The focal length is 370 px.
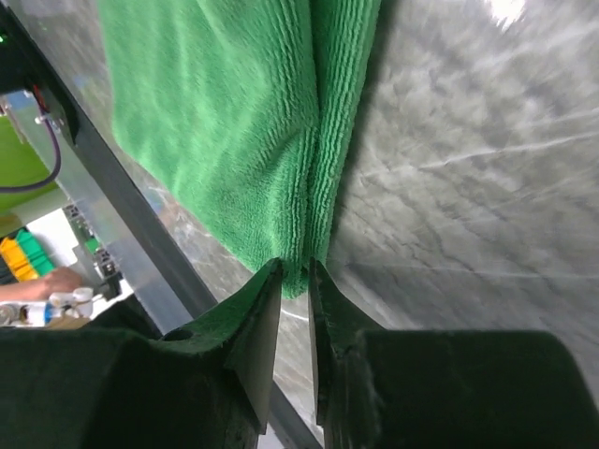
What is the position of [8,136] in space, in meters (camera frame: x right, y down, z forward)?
(-0.750, -0.218, 0.915)

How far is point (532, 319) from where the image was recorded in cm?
9.9

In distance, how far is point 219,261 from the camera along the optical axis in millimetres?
267

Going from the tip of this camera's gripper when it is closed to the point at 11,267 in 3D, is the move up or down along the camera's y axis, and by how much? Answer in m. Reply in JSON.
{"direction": "down", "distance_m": 0.218}

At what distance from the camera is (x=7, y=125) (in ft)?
2.98

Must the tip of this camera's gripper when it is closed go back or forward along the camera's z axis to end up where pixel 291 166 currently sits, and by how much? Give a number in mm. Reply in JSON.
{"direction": "back", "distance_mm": 27}

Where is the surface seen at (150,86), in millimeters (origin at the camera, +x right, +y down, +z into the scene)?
(-74, -64, 172)

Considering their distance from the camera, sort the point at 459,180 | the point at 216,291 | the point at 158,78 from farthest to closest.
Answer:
the point at 216,291
the point at 158,78
the point at 459,180

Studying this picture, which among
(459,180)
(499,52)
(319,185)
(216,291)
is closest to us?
(499,52)

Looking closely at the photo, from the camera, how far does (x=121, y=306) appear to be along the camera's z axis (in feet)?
3.42

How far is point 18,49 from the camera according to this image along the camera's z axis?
1.185ft

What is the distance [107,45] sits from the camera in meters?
0.18

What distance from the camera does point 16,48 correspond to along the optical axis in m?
0.36

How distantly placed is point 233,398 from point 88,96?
1.084ft

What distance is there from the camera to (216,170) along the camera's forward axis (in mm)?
152

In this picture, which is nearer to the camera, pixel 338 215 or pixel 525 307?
pixel 525 307

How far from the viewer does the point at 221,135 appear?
0.472 ft

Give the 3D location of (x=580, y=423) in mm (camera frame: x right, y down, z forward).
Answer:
(22, 16, 29)

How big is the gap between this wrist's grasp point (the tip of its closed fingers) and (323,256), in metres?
0.01

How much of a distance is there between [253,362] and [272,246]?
7.1 cm

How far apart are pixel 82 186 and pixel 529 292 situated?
61.8 centimetres

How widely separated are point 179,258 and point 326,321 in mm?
290

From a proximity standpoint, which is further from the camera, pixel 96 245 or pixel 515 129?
pixel 96 245

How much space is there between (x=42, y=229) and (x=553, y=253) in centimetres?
237.6

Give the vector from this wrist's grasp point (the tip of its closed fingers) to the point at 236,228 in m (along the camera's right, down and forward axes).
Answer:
(-0.026, -0.016, 0.014)

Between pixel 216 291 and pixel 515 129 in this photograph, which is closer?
pixel 515 129

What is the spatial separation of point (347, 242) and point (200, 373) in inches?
3.95
